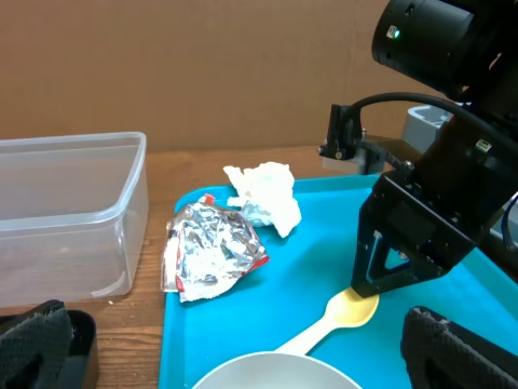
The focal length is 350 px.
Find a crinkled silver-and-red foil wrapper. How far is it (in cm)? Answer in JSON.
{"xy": [213, 253], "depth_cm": 31.5}
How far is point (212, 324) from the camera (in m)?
0.290
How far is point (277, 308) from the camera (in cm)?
30.2
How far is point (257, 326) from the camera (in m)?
0.287
